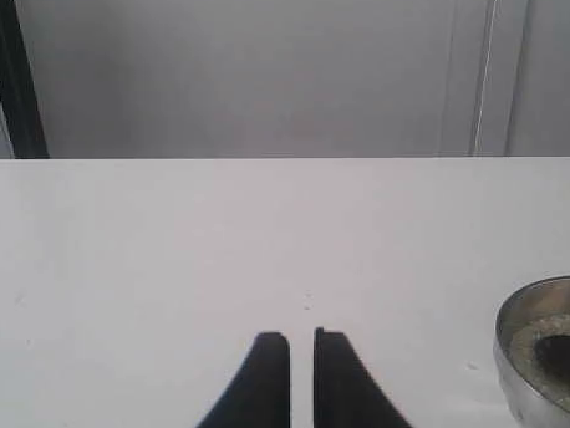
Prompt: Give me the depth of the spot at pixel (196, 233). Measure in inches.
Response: 21.7 inches.

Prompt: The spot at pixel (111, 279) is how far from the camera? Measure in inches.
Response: Maybe 19.1 inches.

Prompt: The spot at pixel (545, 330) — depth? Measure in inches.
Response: About 14.2 inches.

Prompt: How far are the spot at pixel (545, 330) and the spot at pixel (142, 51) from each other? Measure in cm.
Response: My estimate is 80.3 centimetres.

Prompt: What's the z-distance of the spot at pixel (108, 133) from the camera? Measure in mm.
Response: The camera is 1057 millimetres from the spot at pixel (108, 133).

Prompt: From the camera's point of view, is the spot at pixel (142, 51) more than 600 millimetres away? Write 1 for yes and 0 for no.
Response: 1

